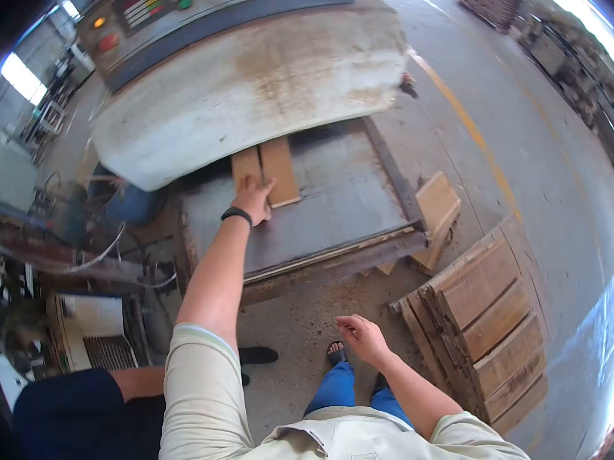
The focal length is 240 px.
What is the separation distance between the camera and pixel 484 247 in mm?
1001

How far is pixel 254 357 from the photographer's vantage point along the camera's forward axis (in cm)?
129.4

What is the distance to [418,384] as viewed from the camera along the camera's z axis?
37.3cm

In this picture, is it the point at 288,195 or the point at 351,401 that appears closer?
the point at 288,195

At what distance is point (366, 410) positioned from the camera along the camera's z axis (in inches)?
20.45

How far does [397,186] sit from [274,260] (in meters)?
0.381

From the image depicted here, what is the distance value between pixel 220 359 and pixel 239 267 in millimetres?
180

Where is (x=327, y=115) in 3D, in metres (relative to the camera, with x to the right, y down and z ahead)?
(0.047, -0.291, 0.551)

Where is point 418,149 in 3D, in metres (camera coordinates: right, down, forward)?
(0.809, -0.606, 1.525)

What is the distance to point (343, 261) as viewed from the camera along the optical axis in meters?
0.576

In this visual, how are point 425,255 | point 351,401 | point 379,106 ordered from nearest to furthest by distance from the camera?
point 379,106 < point 351,401 < point 425,255

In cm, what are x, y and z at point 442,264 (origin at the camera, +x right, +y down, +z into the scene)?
(85.9, 21.2, 132.1)

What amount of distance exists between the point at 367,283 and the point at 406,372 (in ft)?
3.162

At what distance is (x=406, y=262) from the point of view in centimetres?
128.2

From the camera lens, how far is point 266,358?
4.229 ft

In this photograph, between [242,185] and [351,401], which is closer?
[242,185]

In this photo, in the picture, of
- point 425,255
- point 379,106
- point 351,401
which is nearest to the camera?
point 379,106

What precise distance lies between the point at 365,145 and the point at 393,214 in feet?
0.726

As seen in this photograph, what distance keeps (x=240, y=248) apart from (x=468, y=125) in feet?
6.823

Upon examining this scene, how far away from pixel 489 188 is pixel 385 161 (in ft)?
4.739

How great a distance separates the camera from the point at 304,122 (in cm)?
55.5

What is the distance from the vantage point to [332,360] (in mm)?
1242
